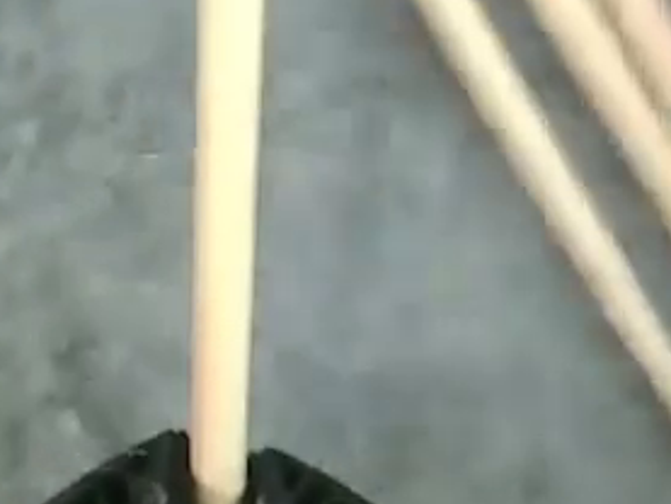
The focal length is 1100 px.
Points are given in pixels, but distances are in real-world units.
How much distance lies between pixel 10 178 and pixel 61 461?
5.0 centimetres

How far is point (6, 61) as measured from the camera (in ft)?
0.519

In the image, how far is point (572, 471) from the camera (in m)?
0.212

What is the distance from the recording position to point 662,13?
0.187 meters

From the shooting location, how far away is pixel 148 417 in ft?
0.602

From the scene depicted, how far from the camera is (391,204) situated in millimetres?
185

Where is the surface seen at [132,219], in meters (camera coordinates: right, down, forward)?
(-0.032, -0.005, 0.171)

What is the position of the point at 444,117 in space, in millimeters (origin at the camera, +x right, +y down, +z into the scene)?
(18, -22, 182)

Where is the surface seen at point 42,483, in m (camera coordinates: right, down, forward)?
(-0.050, 0.039, 0.182)

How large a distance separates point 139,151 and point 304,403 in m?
0.055

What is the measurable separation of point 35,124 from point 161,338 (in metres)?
0.041

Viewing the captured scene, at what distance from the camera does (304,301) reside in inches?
7.33

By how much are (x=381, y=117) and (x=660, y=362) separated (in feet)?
0.240

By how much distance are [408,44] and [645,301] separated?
0.067 meters

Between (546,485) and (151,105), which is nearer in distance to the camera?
(151,105)

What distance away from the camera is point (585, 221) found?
193mm

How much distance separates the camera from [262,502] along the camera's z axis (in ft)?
0.405

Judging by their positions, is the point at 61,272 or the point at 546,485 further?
the point at 546,485

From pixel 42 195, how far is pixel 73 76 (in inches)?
0.74

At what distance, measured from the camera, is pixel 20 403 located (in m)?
0.176
